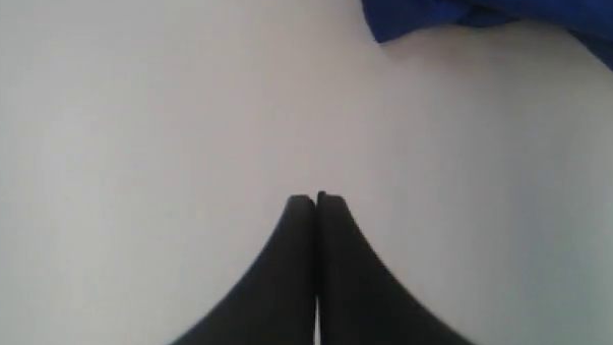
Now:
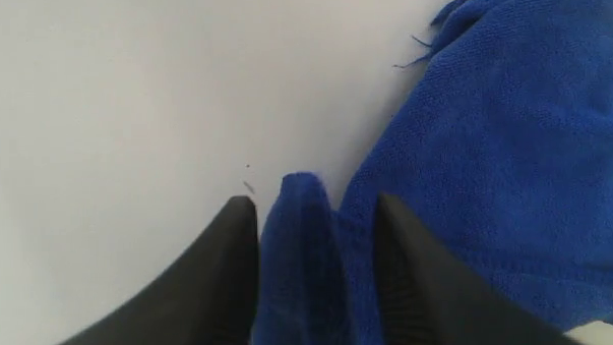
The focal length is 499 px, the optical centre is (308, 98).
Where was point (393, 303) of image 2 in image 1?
on the gripper
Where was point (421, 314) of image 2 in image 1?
on the gripper
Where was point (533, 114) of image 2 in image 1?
out of view
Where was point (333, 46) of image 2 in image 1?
out of view
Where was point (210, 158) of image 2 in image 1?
out of view
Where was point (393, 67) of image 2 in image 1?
out of view
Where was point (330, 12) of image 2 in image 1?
out of view
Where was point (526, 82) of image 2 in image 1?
out of view
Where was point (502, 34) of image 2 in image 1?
out of view
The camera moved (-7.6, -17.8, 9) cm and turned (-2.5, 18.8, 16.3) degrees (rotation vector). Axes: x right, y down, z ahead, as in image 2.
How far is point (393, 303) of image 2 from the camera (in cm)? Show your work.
Same point in image 1: it moves with the camera, so can't triangulate
Estimated depth ≈ 9.7 cm
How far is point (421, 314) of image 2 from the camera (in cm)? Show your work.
Same point in image 1: it moves with the camera, so can't triangulate
Estimated depth ≈ 7.6 cm
